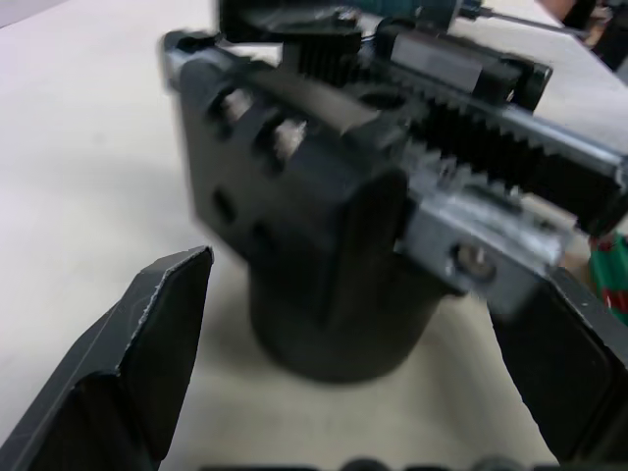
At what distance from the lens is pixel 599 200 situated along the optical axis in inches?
2.71

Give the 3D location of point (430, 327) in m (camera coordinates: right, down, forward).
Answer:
(0.032, 0.026, 0.108)

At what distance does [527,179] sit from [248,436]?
0.256ft

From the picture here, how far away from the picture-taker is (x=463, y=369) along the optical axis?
0.326 feet

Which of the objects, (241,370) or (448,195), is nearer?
(448,195)

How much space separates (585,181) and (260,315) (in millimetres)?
69

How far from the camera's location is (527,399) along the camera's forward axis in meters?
0.08

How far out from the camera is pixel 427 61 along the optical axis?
0.07 meters

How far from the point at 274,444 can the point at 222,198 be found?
0.05 metres

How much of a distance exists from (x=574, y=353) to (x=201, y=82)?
78mm

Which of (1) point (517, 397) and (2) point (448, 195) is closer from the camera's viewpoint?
(2) point (448, 195)

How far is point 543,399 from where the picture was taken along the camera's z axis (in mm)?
73

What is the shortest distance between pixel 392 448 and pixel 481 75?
7.9 cm

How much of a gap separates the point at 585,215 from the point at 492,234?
31 mm

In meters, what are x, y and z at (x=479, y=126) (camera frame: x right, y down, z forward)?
(0.031, -0.020, 0.072)

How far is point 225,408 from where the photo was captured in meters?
0.09

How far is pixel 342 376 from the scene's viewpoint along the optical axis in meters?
0.09

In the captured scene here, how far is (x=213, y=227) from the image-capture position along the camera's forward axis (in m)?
0.08

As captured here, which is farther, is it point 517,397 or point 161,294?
point 517,397

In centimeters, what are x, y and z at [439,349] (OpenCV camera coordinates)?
(3.3, 3.1, 10.3)

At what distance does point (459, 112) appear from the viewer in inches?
2.85
